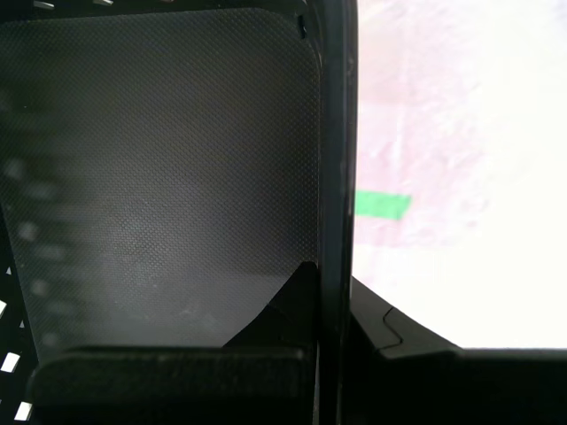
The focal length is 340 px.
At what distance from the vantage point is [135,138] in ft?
0.500

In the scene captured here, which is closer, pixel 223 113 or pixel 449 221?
pixel 223 113

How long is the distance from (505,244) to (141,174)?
0.808ft

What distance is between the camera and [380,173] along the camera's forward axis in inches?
10.32

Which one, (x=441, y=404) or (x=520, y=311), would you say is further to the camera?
(x=520, y=311)

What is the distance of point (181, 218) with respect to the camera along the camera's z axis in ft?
0.513

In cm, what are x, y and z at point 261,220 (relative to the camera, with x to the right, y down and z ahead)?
(-1.2, 0.2, 14.9)

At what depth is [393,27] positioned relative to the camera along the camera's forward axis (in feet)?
0.835

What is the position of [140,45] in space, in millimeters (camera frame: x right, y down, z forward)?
(-62, -71, 143)

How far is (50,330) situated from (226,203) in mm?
124

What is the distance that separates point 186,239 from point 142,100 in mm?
64

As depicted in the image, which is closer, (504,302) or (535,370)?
(535,370)

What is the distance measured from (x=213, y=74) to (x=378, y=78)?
0.161 m

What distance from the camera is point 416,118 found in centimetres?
25.5

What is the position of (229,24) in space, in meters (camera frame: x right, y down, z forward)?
(-0.023, -0.075, 0.134)

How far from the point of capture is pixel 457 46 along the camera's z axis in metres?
0.247

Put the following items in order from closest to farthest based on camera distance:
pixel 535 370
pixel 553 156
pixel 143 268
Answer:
pixel 535 370, pixel 143 268, pixel 553 156

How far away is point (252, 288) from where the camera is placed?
157 millimetres

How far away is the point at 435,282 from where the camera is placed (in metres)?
0.259

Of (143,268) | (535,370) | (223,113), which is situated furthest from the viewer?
(143,268)

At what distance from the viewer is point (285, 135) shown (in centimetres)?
13.9

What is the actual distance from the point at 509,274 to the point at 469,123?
0.114 metres

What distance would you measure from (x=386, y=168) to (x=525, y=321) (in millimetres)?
151
